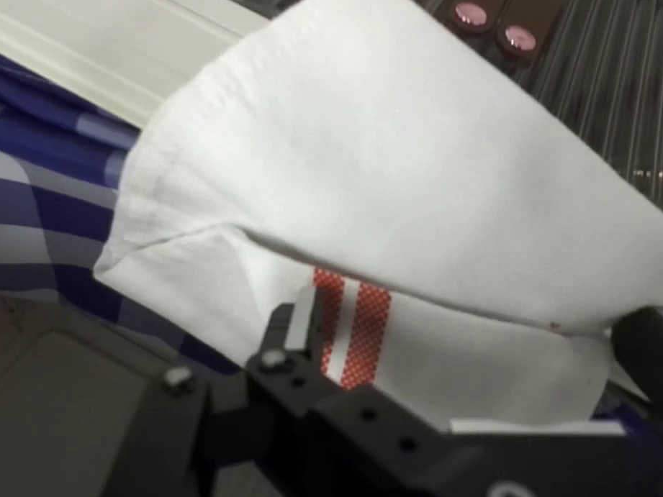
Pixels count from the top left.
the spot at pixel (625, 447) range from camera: 89 mm.
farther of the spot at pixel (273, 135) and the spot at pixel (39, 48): The spot at pixel (39, 48).
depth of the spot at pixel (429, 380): 157 mm.
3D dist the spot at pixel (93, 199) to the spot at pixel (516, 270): 188 mm.
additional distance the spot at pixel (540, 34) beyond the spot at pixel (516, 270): 95 mm.
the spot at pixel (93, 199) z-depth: 244 mm.
